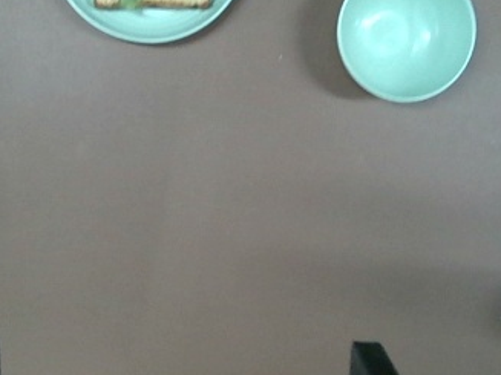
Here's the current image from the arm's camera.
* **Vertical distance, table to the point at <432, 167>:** 0 millimeters.
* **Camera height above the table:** 623 millimeters.
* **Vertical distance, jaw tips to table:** 463 millimeters.
